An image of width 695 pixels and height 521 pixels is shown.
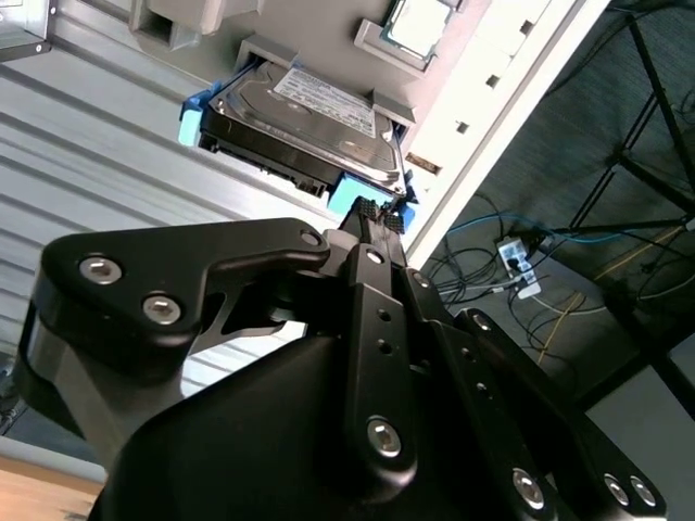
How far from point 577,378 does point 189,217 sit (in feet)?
5.28

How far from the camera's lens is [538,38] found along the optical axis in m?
0.30

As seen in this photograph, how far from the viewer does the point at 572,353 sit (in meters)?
1.50

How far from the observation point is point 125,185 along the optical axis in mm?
374

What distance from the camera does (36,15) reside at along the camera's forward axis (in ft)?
0.97

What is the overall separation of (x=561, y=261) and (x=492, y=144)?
1.08 m

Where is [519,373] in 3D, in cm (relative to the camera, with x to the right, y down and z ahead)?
(4.2, 2.8, 10.4)

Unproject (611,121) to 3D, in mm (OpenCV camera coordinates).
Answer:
(682, -353, 1090)

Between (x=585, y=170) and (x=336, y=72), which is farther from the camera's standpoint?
(x=585, y=170)

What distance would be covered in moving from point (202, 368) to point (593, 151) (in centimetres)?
112.2

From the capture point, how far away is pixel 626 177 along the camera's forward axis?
1151mm

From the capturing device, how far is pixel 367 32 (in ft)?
0.95

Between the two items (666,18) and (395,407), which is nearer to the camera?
(395,407)

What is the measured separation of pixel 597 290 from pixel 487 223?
1.355ft

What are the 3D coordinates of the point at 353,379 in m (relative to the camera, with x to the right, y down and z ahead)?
(0.001, 0.020, 0.072)

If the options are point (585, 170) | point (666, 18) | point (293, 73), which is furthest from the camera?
point (585, 170)

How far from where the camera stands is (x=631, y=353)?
1.48 metres

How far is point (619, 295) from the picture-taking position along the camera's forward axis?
1.34 metres

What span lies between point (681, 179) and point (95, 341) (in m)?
1.46

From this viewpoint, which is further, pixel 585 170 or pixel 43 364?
pixel 585 170

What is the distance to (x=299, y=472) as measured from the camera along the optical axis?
0.06m

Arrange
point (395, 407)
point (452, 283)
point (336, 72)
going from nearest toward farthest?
point (395, 407) < point (336, 72) < point (452, 283)

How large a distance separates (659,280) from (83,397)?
63.20 inches
